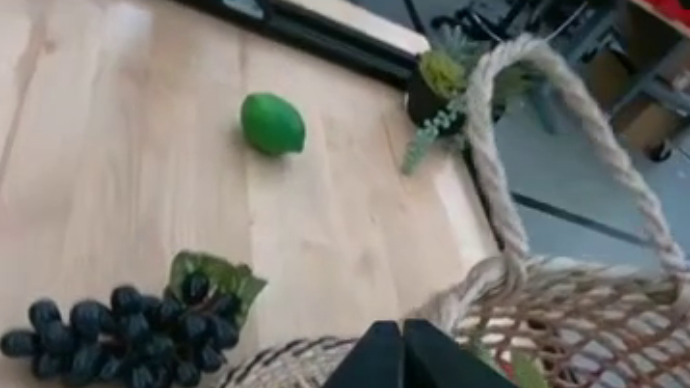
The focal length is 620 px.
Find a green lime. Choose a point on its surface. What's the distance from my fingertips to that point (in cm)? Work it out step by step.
Where the fingertips would meet: pixel (397, 343), depth ≈ 10.9 cm
Green lime: pixel (272, 126), depth ≈ 56.0 cm
Forward = object depth − fingertip depth = 56.0 − 10.9 = 45.1 cm
Right of the fingertips ≈ -6.9 cm
Down from the fingertips ≈ -11.8 cm
Distance = √(forward² + right² + down²) = √(45.1² + (-6.9)² + (-11.8)²) = 47.1 cm
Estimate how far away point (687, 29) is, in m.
2.710
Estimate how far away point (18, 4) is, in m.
0.540
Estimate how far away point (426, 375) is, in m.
0.084
